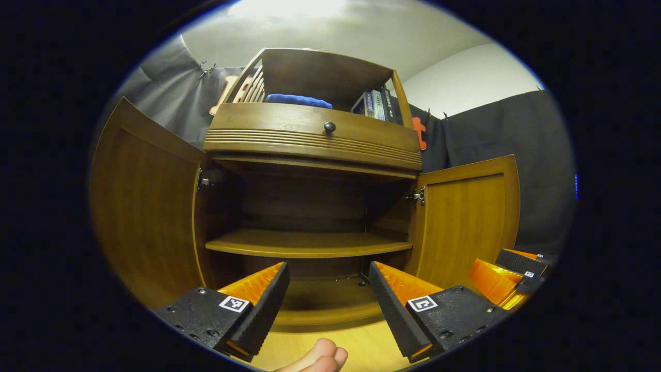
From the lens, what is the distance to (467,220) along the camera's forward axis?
23.2cm

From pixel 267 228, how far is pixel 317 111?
1.640 feet

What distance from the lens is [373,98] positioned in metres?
0.53

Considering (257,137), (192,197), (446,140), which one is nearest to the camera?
(192,197)

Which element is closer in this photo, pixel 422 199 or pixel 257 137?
pixel 257 137

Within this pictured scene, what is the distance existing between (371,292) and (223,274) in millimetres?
539

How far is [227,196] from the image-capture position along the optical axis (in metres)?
0.42

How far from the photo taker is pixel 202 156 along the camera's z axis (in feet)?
0.82

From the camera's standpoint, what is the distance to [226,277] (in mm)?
337

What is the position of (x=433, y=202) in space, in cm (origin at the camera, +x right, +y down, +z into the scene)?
(24.4, 3.9, 33.4)

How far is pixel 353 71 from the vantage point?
51.9 cm

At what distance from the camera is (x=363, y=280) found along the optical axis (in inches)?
25.56

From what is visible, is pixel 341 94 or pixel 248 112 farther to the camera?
pixel 341 94

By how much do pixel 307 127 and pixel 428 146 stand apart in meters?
0.94

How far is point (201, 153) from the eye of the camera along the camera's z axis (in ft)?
0.80

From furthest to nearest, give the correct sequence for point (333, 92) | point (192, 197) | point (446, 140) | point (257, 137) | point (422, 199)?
point (446, 140), point (333, 92), point (422, 199), point (257, 137), point (192, 197)

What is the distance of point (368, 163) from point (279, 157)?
189 millimetres

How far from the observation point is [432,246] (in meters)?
0.31

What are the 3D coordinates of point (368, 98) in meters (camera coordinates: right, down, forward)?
(0.150, -0.391, 0.533)

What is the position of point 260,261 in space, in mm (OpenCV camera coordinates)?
(-297, 351, 596)

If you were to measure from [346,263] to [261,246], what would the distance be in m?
0.50

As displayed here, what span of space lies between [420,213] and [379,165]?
17.6 centimetres
